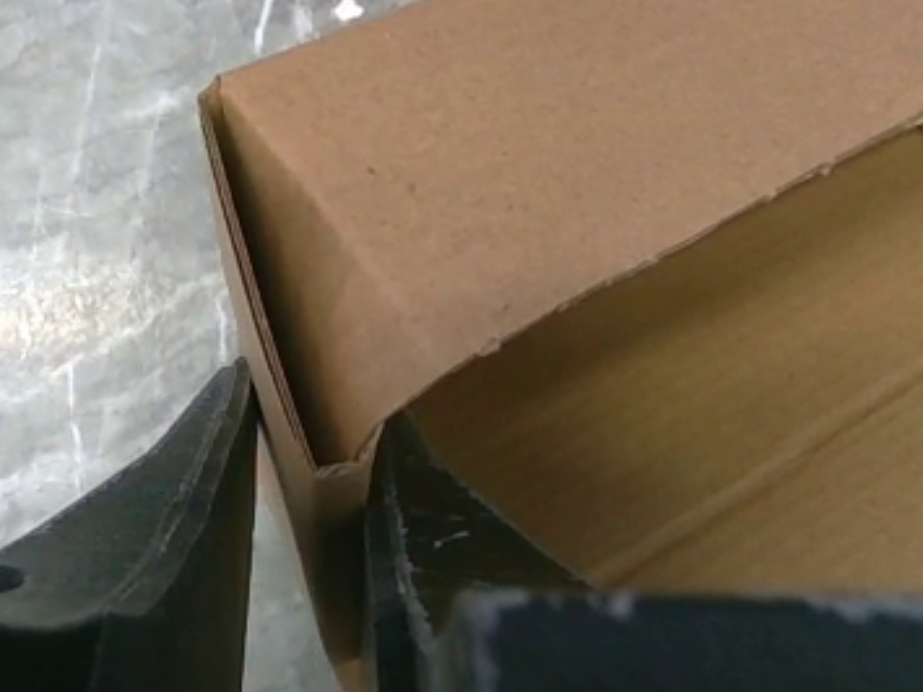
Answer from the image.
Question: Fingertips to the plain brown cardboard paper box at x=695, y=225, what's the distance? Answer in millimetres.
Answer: 61 millimetres

